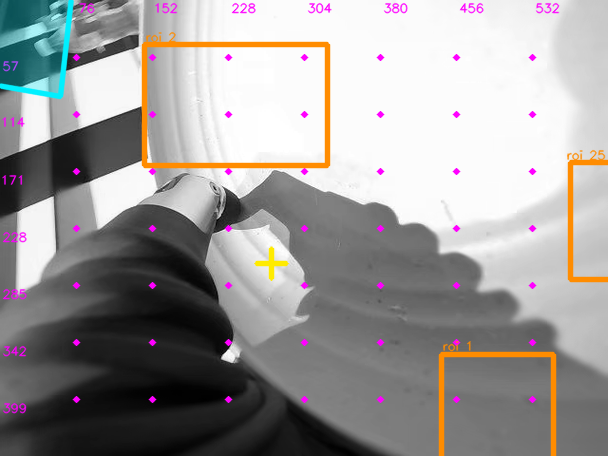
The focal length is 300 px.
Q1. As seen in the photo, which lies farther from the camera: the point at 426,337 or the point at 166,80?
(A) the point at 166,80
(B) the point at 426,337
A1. A

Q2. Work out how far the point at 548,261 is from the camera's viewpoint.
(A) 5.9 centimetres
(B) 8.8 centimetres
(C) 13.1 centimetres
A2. B

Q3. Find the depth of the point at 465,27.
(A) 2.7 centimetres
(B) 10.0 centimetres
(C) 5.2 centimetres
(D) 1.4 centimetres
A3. B

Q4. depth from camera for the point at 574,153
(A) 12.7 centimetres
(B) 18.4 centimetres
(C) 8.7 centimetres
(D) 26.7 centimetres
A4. C

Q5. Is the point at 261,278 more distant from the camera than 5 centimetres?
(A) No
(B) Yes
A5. B

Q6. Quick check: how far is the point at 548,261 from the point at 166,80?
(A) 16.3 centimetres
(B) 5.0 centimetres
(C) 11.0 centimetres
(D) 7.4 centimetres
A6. A

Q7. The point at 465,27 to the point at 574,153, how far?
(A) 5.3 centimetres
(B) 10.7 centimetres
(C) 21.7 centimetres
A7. A

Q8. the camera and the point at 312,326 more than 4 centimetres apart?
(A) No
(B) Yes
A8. B

